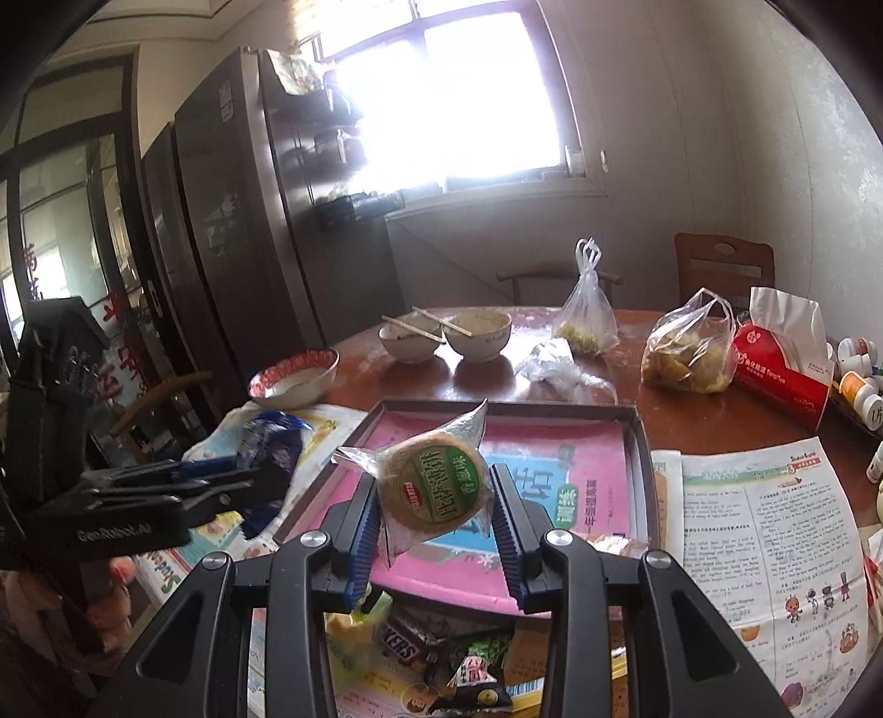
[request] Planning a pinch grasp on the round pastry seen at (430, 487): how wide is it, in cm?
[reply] About 3.3 centimeters
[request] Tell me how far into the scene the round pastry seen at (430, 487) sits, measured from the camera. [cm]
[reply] About 10.2 centimeters
